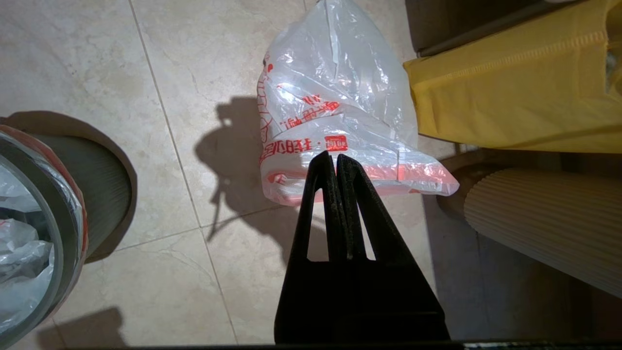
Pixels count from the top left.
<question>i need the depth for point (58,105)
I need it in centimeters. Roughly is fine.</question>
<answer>53</answer>
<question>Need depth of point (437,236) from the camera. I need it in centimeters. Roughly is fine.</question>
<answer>73</answer>
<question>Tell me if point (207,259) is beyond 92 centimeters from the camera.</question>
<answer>no</answer>
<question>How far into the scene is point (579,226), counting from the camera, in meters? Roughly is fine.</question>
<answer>0.42</answer>
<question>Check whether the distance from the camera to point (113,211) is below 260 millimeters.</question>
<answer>no</answer>
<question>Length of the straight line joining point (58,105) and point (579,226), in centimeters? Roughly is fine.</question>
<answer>82</answer>
